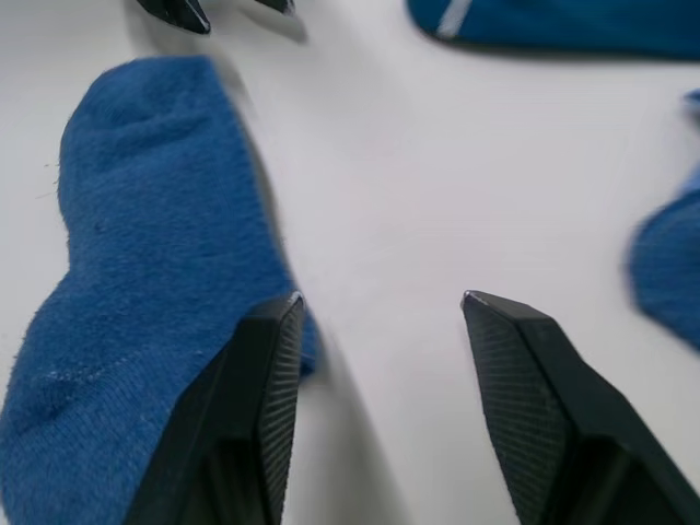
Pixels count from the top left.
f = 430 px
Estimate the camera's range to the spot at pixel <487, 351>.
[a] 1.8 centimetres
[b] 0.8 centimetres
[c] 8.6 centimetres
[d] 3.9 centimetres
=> c
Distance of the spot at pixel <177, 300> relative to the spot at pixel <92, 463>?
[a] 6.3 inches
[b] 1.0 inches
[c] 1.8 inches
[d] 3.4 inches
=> c
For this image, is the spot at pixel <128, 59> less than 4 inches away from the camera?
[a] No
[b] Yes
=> a
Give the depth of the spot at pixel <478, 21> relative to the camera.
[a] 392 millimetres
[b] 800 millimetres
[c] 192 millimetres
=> c
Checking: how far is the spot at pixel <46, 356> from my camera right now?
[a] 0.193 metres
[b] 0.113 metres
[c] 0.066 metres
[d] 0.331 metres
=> b
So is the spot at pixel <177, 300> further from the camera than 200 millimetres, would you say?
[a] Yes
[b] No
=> b
